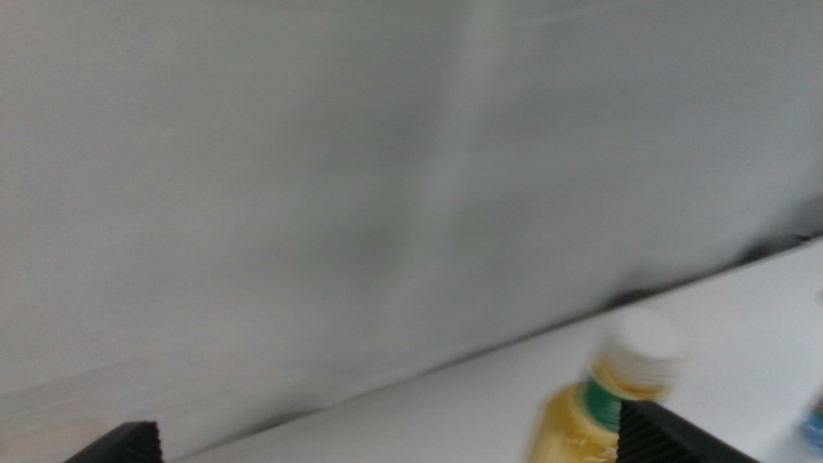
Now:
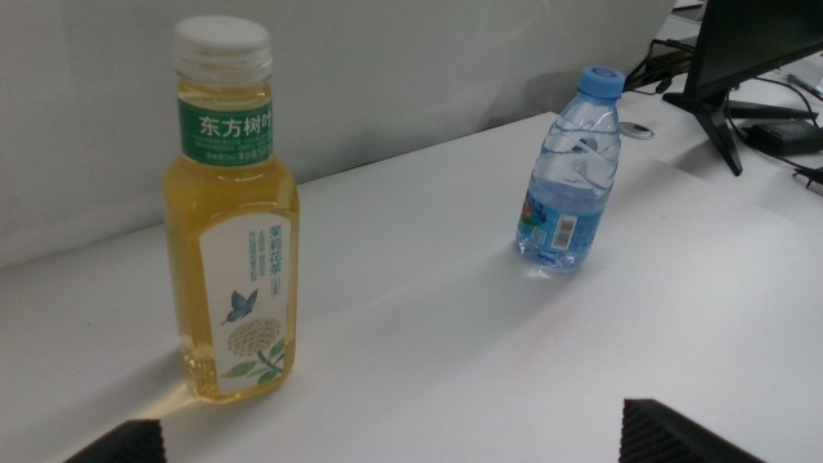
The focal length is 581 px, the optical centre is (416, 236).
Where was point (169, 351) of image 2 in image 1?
out of view
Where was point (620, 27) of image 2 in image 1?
out of view
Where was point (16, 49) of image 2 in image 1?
[438, 245]
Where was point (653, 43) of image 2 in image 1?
out of view
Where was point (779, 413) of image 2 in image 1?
out of view
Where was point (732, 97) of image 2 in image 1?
out of view
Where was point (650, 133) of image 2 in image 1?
out of view
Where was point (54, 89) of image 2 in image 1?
[450, 268]
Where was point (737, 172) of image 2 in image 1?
out of view
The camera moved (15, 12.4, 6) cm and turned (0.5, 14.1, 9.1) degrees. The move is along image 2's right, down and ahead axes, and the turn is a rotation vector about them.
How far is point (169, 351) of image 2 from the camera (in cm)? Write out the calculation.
Same point in image 1: out of view, so can't triangulate
Estimated depth ≈ 36.4 cm
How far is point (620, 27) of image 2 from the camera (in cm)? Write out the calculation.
Same point in image 1: out of view, so can't triangulate
Estimated depth ≈ 86.3 cm
